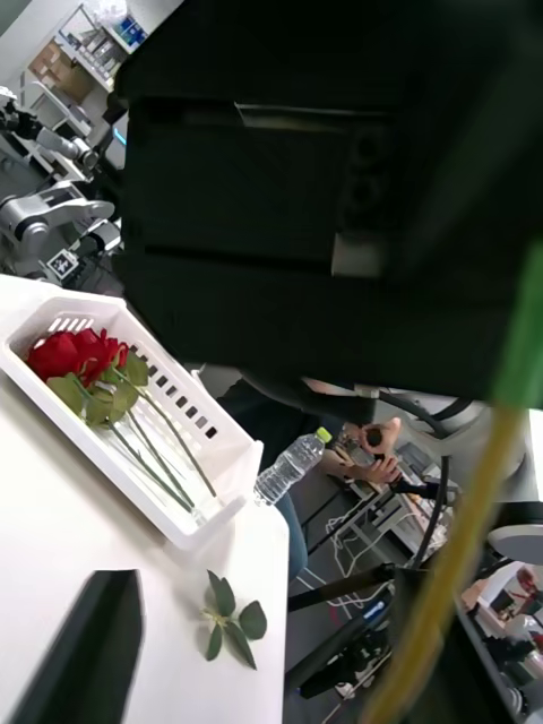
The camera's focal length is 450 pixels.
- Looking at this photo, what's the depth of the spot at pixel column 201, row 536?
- ~538 millimetres
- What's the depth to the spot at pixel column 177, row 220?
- ~85 millimetres
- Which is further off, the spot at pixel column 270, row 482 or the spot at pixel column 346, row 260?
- The spot at pixel column 270, row 482
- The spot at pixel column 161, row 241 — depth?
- ~87 millimetres
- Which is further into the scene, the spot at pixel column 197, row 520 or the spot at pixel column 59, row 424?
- The spot at pixel column 197, row 520
